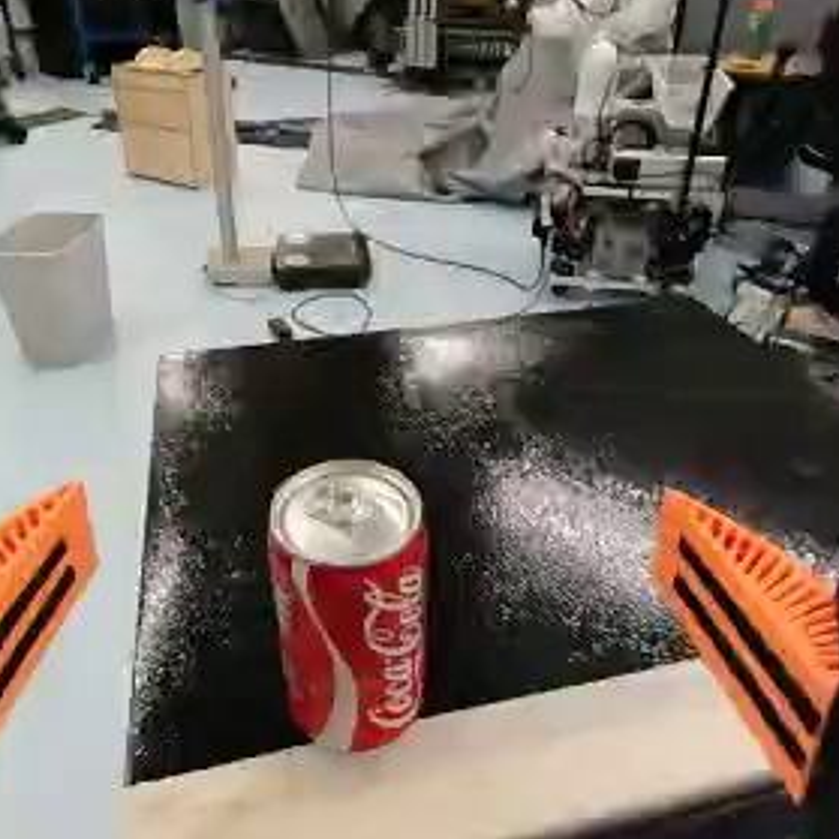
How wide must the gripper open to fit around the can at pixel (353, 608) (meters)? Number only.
0.055

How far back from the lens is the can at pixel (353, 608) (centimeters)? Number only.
24.9

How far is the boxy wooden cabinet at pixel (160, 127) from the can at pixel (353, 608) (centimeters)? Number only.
366.5

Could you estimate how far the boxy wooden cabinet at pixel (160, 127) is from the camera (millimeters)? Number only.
3551

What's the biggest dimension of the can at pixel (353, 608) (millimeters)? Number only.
118

